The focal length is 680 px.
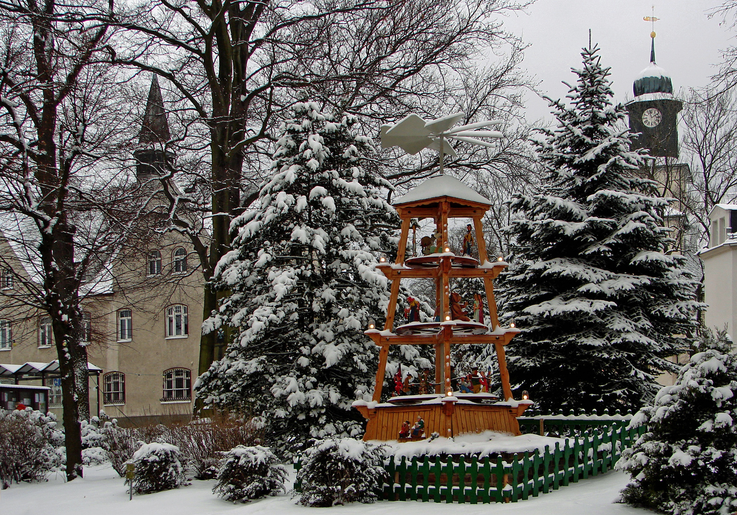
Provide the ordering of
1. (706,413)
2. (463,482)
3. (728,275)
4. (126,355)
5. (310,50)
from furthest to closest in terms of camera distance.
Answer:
1. (126,355)
2. (728,275)
3. (310,50)
4. (463,482)
5. (706,413)

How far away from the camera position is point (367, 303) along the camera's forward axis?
14.6 m

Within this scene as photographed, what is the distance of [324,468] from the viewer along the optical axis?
9.45 m

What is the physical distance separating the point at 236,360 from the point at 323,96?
23.7ft

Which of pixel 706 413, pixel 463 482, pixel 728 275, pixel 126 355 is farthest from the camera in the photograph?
pixel 126 355

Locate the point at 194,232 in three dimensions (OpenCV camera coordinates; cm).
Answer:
(-464, -67, 1819)

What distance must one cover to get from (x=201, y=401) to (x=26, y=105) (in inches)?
299

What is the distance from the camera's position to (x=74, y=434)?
14.7 m

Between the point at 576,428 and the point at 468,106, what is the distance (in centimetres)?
971

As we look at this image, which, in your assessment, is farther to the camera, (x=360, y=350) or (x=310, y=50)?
(x=310, y=50)

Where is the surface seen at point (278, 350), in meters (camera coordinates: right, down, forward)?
(-1.99, 2.05, 15.00)

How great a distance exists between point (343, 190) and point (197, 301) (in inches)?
878

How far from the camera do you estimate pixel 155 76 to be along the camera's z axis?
20.7 metres

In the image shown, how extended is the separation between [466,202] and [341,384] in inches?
201

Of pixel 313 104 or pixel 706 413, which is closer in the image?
pixel 706 413

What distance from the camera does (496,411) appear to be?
11.1m

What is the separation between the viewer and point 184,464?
492 inches

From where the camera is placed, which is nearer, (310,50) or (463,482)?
(463,482)

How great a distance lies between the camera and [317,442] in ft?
31.6

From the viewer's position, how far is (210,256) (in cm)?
1875

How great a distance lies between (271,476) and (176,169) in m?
9.70

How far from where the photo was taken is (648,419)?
880cm

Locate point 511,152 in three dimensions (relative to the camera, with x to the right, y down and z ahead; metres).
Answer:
(4.24, -3.10, 20.16)
